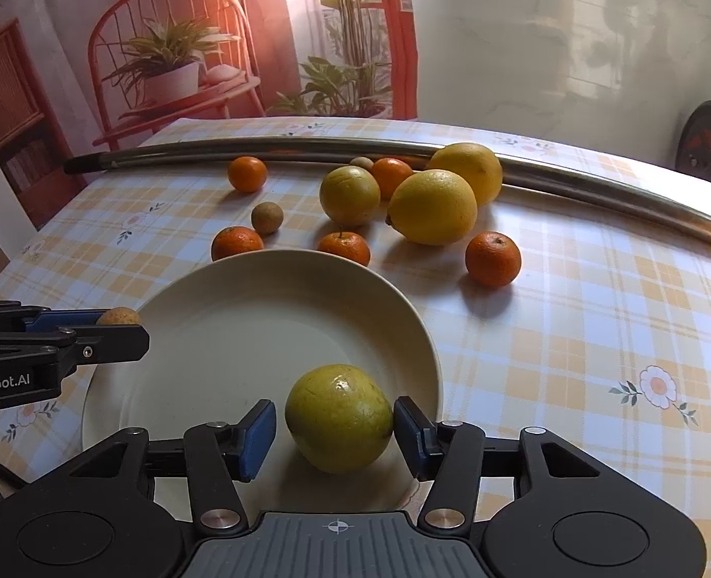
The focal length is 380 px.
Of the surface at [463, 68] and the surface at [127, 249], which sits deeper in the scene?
the surface at [463, 68]
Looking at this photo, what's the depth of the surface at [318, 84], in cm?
97.0 centimetres
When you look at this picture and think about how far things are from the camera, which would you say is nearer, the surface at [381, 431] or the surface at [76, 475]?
the surface at [76, 475]
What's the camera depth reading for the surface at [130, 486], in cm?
5.7 centimetres
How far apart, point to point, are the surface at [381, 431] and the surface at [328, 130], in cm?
41.4 centimetres
